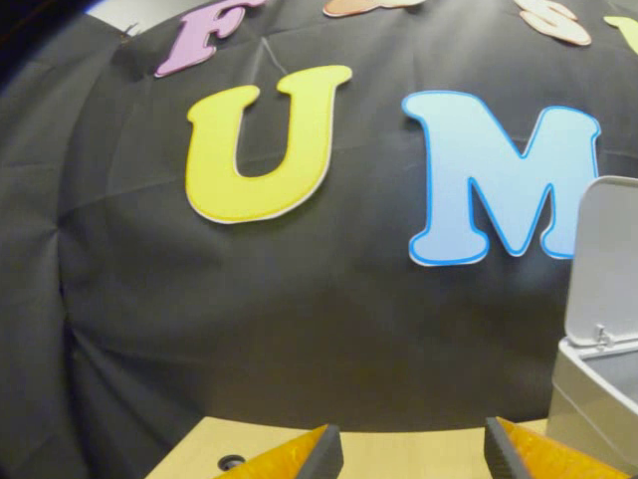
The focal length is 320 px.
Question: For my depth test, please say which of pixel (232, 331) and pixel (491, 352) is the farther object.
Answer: pixel (232, 331)

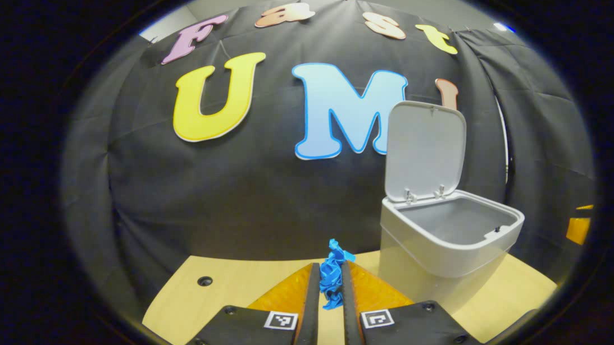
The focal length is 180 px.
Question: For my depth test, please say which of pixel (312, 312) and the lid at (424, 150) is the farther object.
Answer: lid at (424, 150)

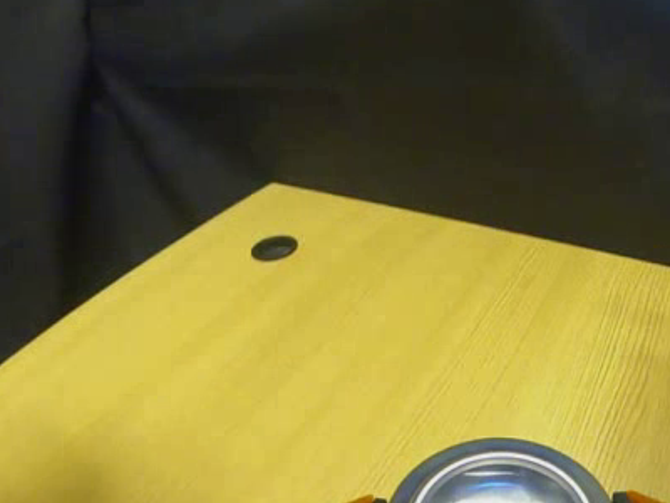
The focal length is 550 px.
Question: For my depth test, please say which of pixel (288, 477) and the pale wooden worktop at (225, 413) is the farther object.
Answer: pale wooden worktop at (225, 413)

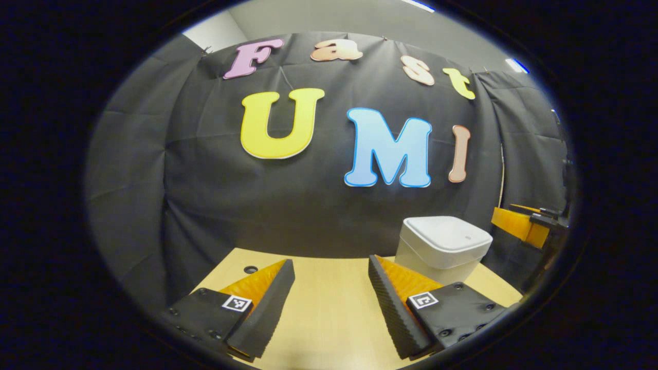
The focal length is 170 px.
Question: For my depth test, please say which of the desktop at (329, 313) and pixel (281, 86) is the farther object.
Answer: pixel (281, 86)

